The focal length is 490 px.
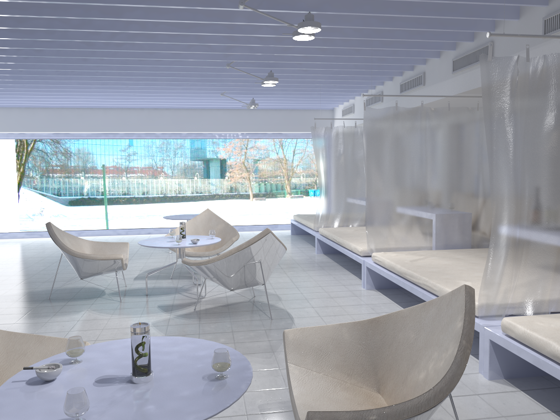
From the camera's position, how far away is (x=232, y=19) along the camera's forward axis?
4.06 m

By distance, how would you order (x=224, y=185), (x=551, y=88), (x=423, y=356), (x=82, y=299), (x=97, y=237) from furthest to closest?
(x=224, y=185) → (x=97, y=237) → (x=82, y=299) → (x=551, y=88) → (x=423, y=356)

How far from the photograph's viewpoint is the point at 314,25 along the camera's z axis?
347 centimetres

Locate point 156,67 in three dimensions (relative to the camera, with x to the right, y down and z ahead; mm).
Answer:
(-1510, -1750, 6009)

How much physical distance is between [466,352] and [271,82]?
4.50 m

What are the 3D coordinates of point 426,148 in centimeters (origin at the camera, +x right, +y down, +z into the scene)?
(151, -63, 505)

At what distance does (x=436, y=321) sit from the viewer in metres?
2.03

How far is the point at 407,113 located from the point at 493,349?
283 cm

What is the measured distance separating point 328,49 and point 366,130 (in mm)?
1039

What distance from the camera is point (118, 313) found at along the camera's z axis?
4.30m

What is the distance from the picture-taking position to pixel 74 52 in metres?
5.20

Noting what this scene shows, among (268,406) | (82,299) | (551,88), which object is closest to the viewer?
(268,406)

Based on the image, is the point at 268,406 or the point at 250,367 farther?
the point at 268,406

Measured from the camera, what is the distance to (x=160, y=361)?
1797 mm

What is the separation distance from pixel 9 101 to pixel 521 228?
8.39 meters

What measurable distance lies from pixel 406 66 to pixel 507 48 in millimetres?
1959

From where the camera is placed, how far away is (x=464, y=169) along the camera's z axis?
514 centimetres

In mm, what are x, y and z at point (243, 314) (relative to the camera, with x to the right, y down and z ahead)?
(-314, 896, 4214)

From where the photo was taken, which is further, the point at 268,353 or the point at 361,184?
the point at 361,184

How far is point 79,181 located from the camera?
36.2 feet

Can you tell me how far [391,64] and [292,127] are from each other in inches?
155

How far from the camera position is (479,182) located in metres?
5.18

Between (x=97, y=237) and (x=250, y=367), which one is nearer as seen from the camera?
(x=250, y=367)
